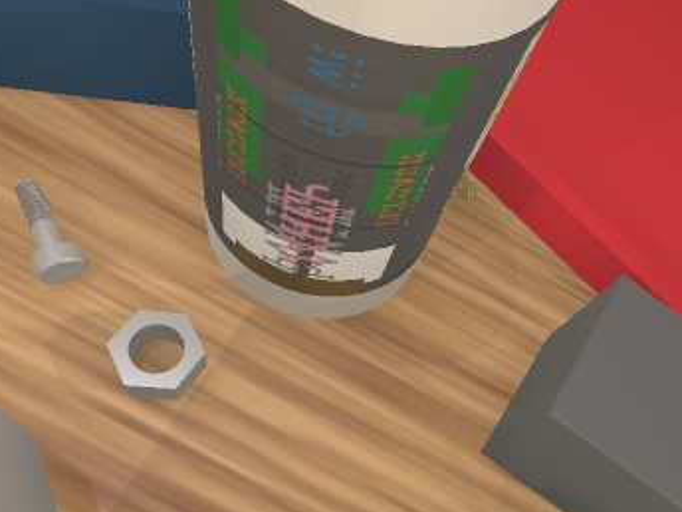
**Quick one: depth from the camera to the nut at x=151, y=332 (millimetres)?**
Estimated at 165 millimetres.

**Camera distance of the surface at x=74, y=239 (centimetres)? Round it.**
Maybe 18 centimetres.

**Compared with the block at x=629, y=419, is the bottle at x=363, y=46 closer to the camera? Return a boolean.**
True

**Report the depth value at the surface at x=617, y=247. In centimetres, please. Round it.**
I'd estimate 18 centimetres.

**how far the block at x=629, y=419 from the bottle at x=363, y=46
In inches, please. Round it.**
My estimate is 4 inches.

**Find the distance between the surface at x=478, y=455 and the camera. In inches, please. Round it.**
I'd estimate 7 inches.

